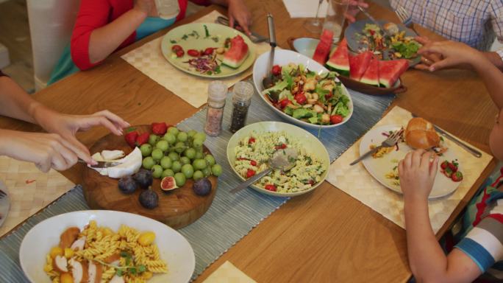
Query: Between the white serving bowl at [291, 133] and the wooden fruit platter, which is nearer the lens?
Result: The wooden fruit platter.
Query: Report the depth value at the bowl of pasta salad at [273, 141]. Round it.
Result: 1.9 metres.
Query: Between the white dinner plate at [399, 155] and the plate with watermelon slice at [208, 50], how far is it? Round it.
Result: 0.6 metres.
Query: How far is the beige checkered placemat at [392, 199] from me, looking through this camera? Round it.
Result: 1.9 metres.
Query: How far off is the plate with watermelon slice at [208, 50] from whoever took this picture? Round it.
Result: 2.2 metres.
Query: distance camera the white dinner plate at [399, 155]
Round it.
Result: 2.0 metres.
